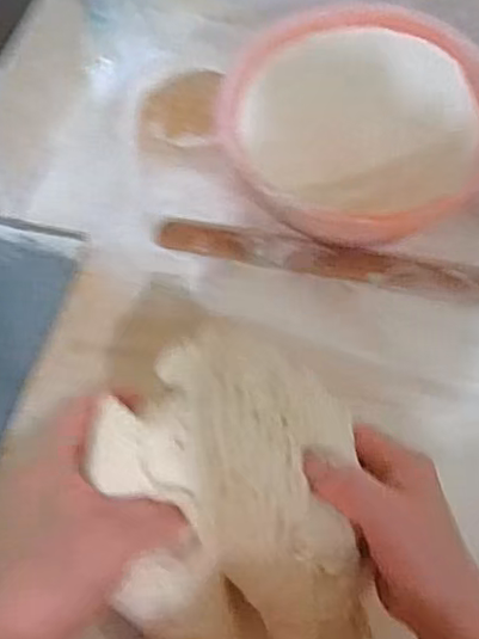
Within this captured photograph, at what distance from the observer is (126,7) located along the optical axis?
852 mm

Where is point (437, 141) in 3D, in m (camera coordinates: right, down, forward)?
(0.197, -0.176, 0.723)

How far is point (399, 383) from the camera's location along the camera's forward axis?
26.94 inches

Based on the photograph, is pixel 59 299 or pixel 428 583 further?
pixel 59 299

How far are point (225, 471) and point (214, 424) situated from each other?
27 mm

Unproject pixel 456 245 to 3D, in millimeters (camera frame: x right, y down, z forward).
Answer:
(222, -75, 736)

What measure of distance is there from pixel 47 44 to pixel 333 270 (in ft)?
1.252

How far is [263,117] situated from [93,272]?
0.236 meters

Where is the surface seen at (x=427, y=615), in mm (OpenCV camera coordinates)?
(100, 158, 371)

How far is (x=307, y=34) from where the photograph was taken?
740 mm

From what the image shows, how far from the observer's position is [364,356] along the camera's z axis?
695 mm

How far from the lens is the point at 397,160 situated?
742 mm

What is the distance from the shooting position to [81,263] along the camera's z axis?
29.60 inches

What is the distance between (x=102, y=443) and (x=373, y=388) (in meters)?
0.369

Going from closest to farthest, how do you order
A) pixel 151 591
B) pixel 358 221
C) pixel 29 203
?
pixel 151 591 → pixel 358 221 → pixel 29 203

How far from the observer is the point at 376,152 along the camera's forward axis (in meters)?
0.747

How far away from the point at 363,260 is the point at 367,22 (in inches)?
9.33

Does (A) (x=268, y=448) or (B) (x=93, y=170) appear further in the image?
(B) (x=93, y=170)

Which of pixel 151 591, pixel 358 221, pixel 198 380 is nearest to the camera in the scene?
pixel 151 591

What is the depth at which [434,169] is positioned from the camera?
2.389 feet

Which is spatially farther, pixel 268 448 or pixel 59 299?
pixel 59 299

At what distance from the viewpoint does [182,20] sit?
0.857m

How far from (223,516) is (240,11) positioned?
654 mm
